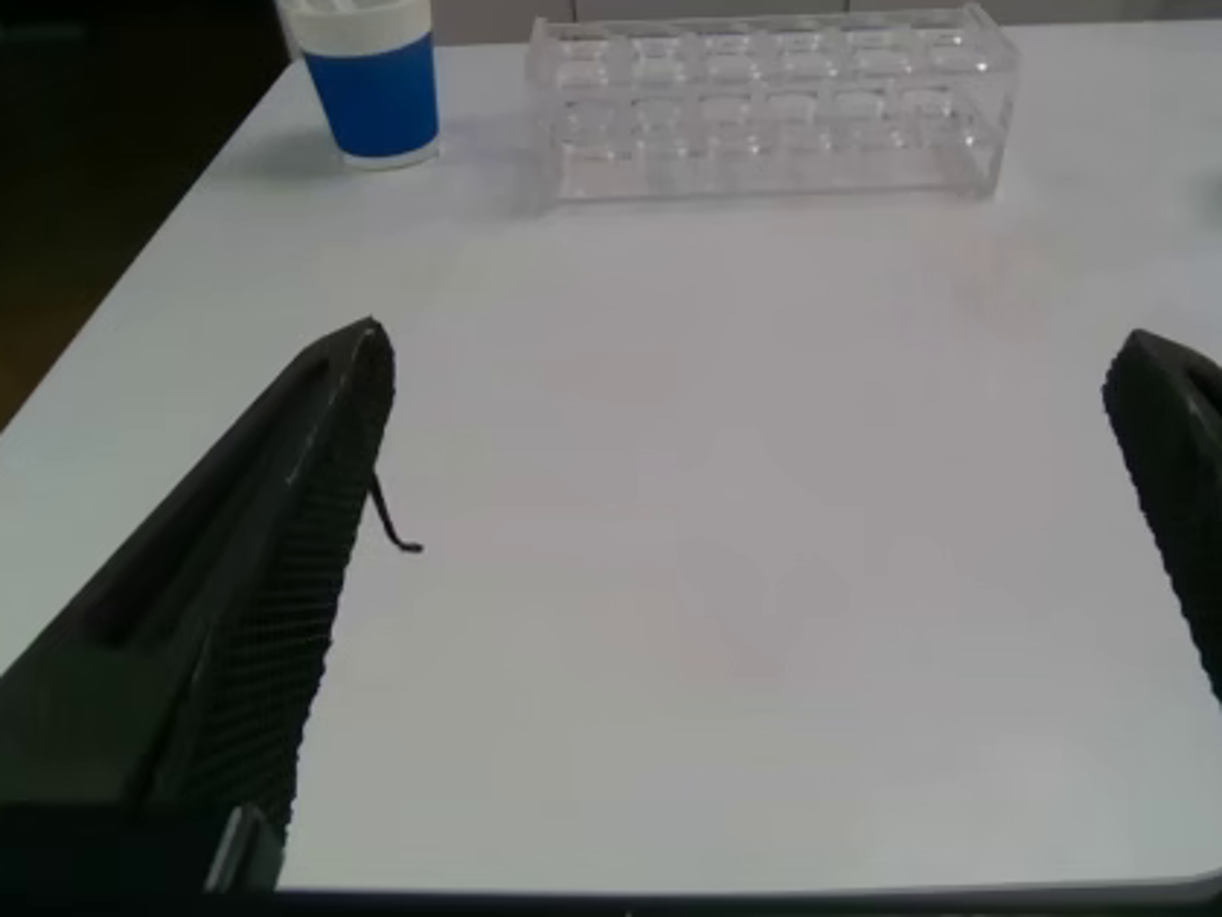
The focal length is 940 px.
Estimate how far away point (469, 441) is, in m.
0.357
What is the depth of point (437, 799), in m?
0.252
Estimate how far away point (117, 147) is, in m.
2.345
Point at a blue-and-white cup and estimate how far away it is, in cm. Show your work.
Pixel: (365, 45)
Edge pixels: (313, 72), (432, 64)
Apparent span = √((432 − 313)² + (72 − 64)²) = 119 px
Actual span ≈ 6.2 cm
Depth = focal length × actual span ÷ apparent span = 940 × 6.2 ÷ 119 = 49.0 cm
